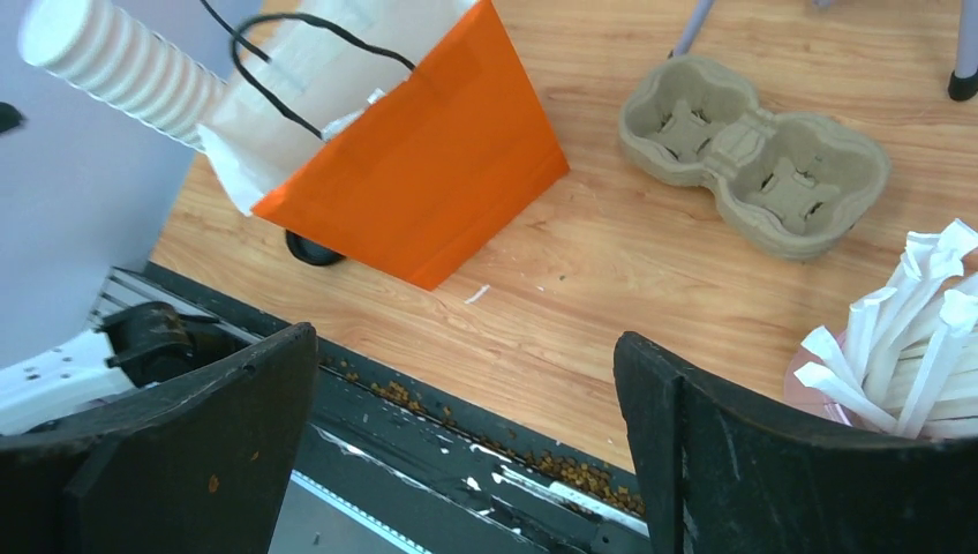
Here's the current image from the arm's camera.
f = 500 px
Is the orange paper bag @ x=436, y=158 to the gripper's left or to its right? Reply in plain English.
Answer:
In this image, the orange paper bag sits on the gripper's left.
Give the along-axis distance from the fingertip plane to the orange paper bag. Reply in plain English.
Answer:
Only counting the approach direction, the orange paper bag is forward of the fingertip plane by 23.9 cm.
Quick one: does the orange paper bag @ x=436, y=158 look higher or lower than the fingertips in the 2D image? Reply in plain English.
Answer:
In the 2D image, the orange paper bag @ x=436, y=158 appears higher than the fingertips.
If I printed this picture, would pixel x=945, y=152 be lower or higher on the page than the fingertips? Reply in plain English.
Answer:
In the picture, pixel x=945, y=152 appears higher than the fingertips.
